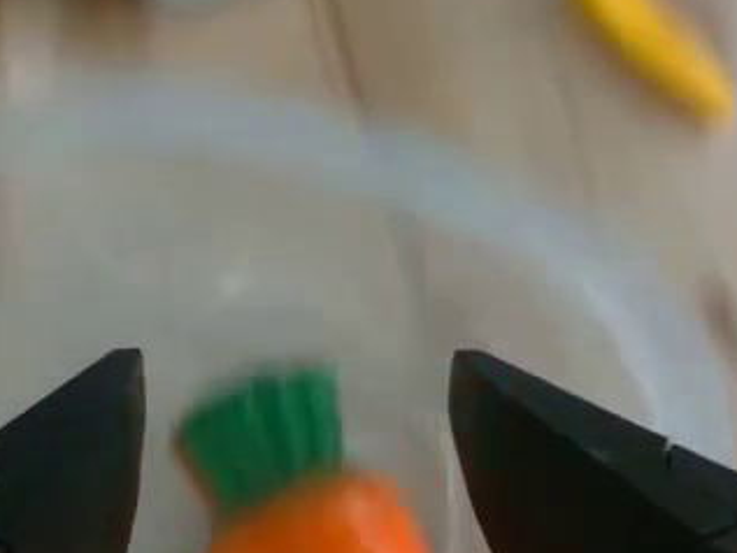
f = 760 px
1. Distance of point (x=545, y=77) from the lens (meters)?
0.225 m or so.
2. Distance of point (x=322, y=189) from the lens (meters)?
0.200 m or so.
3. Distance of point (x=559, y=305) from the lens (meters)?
0.196 m or so.
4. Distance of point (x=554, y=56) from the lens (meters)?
0.229 m or so.
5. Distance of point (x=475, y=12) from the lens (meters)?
0.233 m or so.
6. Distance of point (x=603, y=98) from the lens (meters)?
0.224 m or so.
